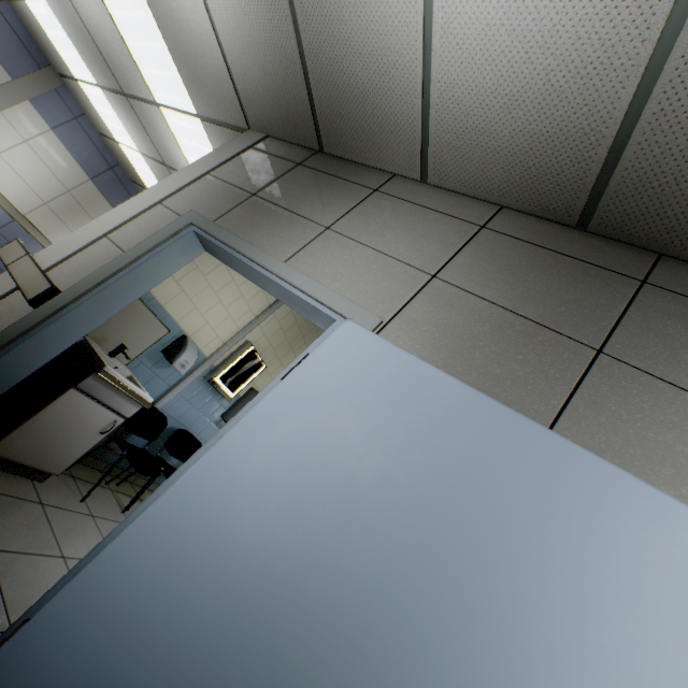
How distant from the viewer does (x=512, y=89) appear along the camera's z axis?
1632 millimetres

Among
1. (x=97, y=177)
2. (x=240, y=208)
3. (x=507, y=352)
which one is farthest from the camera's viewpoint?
(x=97, y=177)

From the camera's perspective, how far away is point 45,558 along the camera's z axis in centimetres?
215

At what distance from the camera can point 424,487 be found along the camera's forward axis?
3.59 feet

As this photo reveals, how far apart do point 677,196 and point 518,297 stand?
29.1 inches

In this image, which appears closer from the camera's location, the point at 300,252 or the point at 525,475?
the point at 525,475

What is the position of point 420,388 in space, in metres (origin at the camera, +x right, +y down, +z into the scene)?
(0.29, 0.17, 1.32)

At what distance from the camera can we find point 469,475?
3.57 feet

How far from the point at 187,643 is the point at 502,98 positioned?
249 centimetres

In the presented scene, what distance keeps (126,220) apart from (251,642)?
2.89 metres

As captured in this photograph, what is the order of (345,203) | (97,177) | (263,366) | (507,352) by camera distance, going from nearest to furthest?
(507,352) → (345,203) → (263,366) → (97,177)

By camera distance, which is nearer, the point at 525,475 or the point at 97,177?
the point at 525,475

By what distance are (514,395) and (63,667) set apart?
1.73 m

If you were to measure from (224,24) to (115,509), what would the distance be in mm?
4304

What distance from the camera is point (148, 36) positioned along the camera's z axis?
3.43m

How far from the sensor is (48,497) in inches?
105

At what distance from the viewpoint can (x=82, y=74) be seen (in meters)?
5.46

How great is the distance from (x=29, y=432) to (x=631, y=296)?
375 cm

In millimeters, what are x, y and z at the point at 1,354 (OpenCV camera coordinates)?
(-2031, 61, 2041)

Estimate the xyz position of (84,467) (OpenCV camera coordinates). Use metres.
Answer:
(-2.64, 1.25, 3.50)

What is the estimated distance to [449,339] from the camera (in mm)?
1599

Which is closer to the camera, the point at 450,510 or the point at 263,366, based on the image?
the point at 450,510

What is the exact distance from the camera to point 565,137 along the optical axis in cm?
161
